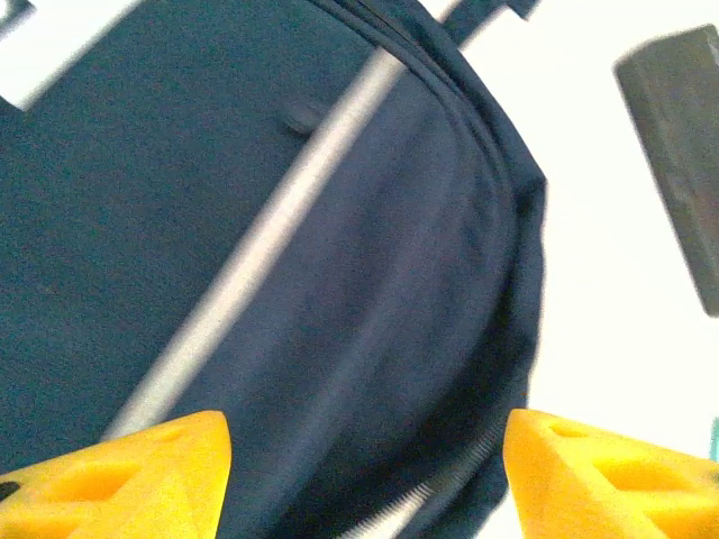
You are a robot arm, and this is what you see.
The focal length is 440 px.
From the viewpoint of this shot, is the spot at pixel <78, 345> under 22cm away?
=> Yes.
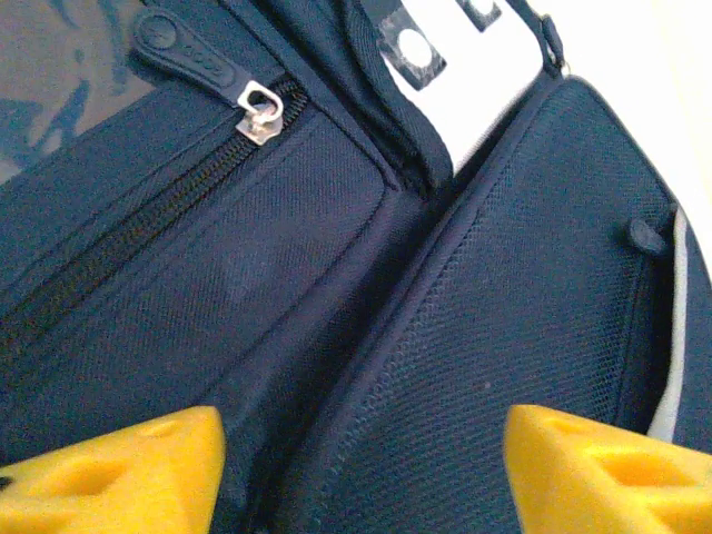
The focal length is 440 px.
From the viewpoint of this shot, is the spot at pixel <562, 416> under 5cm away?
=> No.
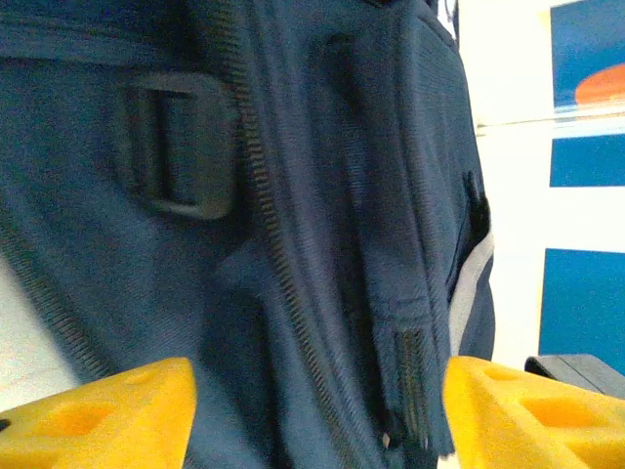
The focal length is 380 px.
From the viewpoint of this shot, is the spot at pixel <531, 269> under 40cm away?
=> No.
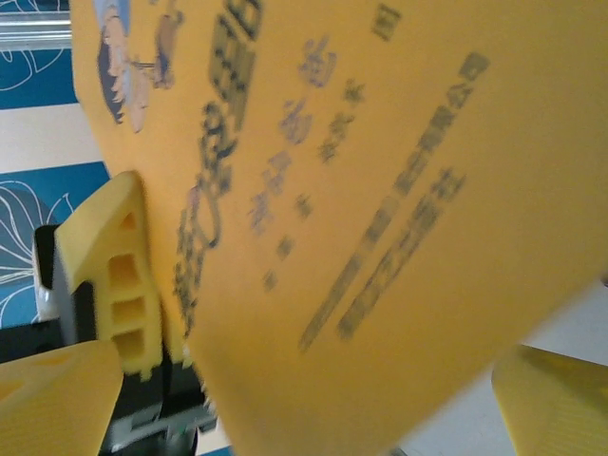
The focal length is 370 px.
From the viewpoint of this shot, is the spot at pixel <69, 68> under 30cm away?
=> No.
